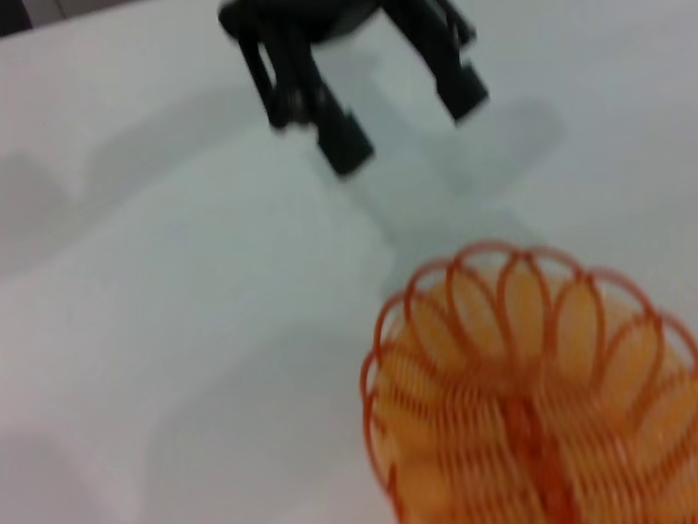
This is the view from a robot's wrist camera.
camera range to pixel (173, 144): 55.4 centimetres
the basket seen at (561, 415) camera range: 34.1 centimetres
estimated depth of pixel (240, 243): 47.8 centimetres
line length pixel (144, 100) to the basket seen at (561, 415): 40.1 centimetres
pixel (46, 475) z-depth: 37.9 centimetres
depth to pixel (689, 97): 53.3 centimetres
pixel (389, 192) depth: 49.6 centimetres
